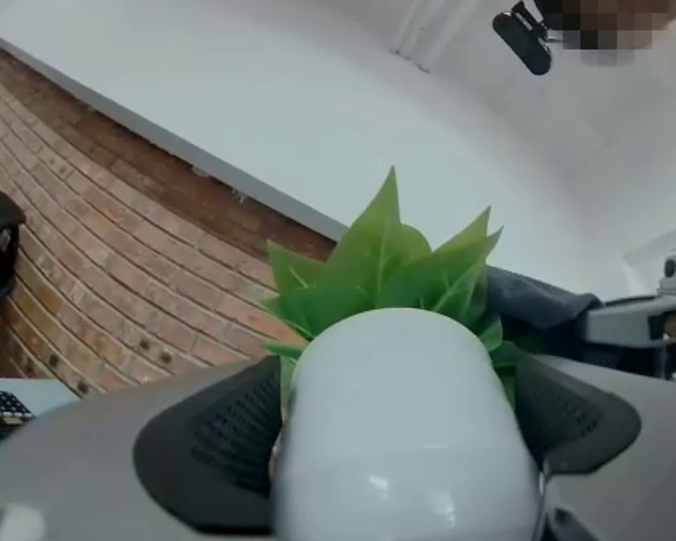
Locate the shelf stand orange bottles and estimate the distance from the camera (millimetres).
shelf stand orange bottles not visible
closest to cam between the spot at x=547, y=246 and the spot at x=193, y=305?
the spot at x=193, y=305
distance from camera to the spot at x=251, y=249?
about 674 mm
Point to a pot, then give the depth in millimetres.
x=407, y=463, 52 mm
